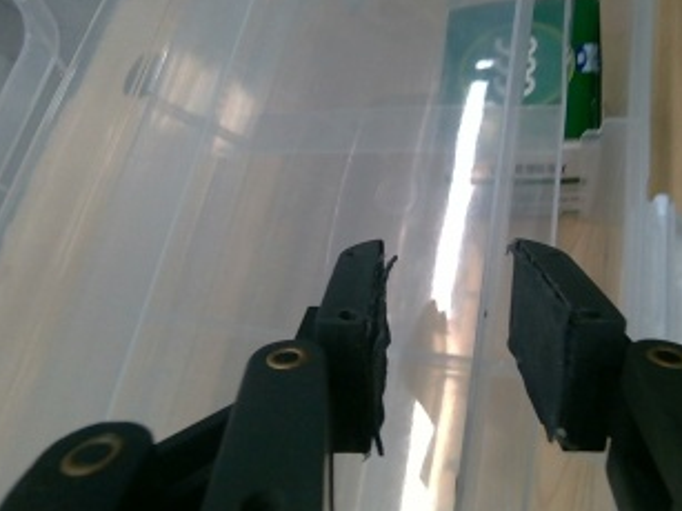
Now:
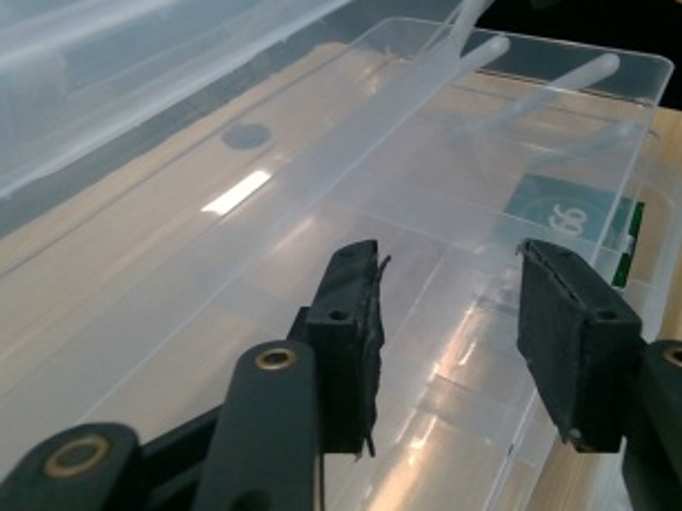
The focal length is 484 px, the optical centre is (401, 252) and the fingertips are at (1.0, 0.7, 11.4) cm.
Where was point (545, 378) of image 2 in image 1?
[533, 378]
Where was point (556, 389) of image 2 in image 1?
[544, 389]
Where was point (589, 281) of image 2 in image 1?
[573, 279]
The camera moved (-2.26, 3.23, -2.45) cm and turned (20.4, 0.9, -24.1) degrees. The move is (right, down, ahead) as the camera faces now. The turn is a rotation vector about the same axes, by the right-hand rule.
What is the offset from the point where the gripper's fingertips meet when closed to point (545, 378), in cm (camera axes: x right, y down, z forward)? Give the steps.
Match in image 1: (533, 378)
Lens distortion: small
With the camera's turn undone = (533, 378) rotated by (-20.4, -0.9, 24.1) degrees = (435, 639)
Shift in y = 639 - 378 = 261 px
Pixels from centre = 639 - 252 = 387 px
Depth = (focal length * move down - pixels from centre * move ahead) / shift = (484 * 3.23 - 387 * (-2.45)) / 261 = (1563.32 - (-948.15)) / 261 = 2511.47 / 261 = 9.6 cm
Right of the camera = (x - centre x) * depth / focal length = (545 - 401) * 9.6 / 484 = 2.9 cm
Down from the camera = (y - centre y) * depth / focal length = (378 - 252) * 9.6 / 484 = 2.5 cm
From the fingertips = (right, down, depth) - fingertips = (2.9, 2.5, 9.6) - (1.0, 0.7, 11.4) = (1.9, 1.8, -1.8) cm
Would the fingertips close on that exact spot? maybe
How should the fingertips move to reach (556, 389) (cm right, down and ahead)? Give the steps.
Match in image 1: (544, 389)
Lens distortion: small
With the camera's turn undone = (544, 389) rotated by (-20.4, -0.9, 24.1) degrees = (442, 660)
Shift in y = 660 - 389 = 271 px
Pixels from centre = 660 - 252 = 408 px
Depth = (focal length * move down - pixels from centre * move ahead) / shift = (484 * 3.23 - 408 * (-2.45)) / 271 = (1563.32 - (-999.6)) / 271 = 2562.92 / 271 = 9.5 cm
Right of the camera = (x - centre x) * depth / focal length = (556 - 401) * 9.5 / 484 = 3.0 cm
Down from the camera = (y - centre y) * depth / focal length = (389 - 252) * 9.5 / 484 = 2.7 cm
From the fingertips = (right, down, depth) - fingertips = (3.0, 2.7, 9.5) - (1.0, 0.7, 11.4) = (2.0, 2.0, -1.9) cm
Would the fingertips close on that exact spot? maybe
